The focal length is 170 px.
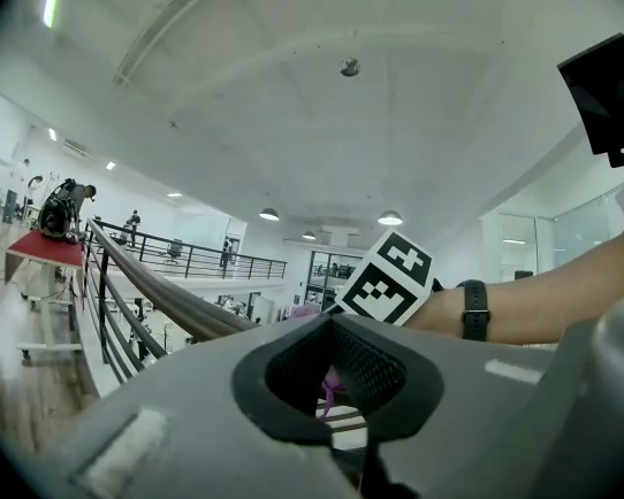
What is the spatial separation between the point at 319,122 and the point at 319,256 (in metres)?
6.155

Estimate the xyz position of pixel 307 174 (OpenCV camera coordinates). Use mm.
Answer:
(-120, -1929, 4198)

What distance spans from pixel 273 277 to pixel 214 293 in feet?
10.200

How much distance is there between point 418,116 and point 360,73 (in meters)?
1.139

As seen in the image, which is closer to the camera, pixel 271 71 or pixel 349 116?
pixel 271 71

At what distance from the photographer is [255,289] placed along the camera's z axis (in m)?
6.178

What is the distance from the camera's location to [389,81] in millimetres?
1549

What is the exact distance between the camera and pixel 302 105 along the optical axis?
2265mm

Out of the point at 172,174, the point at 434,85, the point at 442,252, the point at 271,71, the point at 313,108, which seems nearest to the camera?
the point at 434,85

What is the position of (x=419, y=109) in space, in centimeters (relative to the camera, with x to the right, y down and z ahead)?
(159.9, -207.2, 183.0)

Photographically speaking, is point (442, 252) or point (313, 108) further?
point (442, 252)

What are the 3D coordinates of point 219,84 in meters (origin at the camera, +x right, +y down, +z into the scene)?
(-1.552, -2.574, 1.896)

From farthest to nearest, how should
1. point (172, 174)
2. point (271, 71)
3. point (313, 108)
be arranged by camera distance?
point (172, 174) > point (313, 108) > point (271, 71)

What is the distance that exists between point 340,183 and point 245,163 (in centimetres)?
257.5

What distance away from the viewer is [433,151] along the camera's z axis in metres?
2.490

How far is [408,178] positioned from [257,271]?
5.896 m

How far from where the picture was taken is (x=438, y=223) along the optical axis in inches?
129.63

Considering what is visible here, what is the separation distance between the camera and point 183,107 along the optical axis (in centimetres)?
229.4

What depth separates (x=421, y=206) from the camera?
173.25 inches

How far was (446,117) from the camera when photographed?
1773 mm

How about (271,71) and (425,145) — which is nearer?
(271,71)

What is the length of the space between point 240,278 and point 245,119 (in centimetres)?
495.3

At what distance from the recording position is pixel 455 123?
1.793 m
